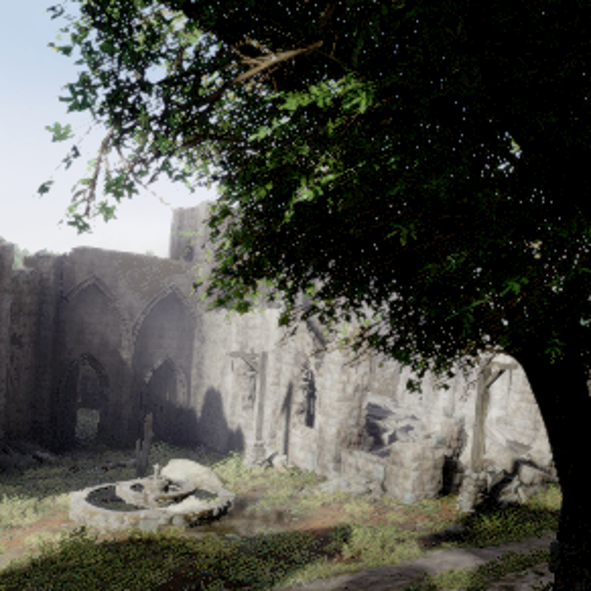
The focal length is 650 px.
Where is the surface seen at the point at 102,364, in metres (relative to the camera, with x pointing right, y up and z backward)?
(-9.42, -3.71, -35.22)

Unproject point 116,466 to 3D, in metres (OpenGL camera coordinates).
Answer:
(-6.72, -6.75, -26.48)

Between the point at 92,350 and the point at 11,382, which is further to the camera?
the point at 92,350

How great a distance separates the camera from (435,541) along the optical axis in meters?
16.1

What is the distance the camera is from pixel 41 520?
18251 millimetres

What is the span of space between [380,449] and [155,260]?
15771mm

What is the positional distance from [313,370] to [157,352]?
42.8 feet

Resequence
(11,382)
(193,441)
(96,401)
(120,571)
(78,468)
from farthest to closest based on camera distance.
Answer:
(96,401)
(193,441)
(11,382)
(78,468)
(120,571)

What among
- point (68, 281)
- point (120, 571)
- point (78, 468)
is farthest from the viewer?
point (68, 281)

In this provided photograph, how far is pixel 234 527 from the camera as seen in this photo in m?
17.3

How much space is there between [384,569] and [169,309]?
25.4 metres

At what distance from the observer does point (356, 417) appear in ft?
79.6

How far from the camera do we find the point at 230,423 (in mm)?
32728

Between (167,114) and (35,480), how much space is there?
24.6 meters

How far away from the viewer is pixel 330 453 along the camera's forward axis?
24092 millimetres

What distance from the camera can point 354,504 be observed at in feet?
62.5

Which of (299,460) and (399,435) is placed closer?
(299,460)

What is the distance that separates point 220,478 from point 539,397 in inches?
790

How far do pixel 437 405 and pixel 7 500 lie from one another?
25.6 meters

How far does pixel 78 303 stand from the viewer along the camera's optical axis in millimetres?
34653

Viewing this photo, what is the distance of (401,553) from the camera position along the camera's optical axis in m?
14.7

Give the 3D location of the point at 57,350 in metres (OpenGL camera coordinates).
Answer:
(-11.10, -2.88, -34.10)

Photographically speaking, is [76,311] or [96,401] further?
[96,401]
